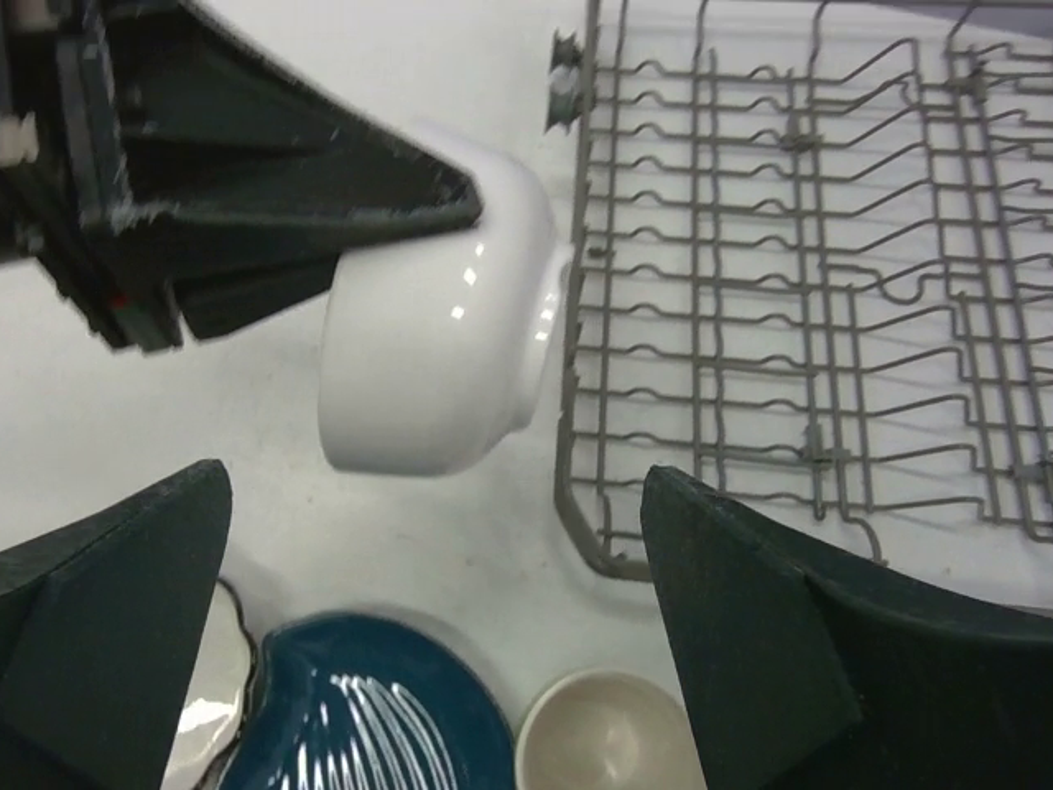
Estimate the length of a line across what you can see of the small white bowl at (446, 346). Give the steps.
True size ≈ 9.1 cm
Edge pixels: (400, 475), (486, 147)
Size in the image = √((486 - 400)² + (475 - 147)²) = 339 px
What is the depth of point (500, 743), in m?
0.356
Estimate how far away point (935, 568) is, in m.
0.401
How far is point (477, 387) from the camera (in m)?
0.179
